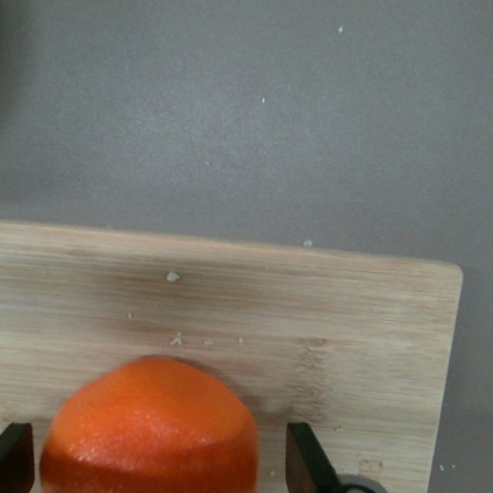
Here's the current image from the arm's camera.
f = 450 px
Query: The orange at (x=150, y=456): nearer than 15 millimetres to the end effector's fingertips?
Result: No
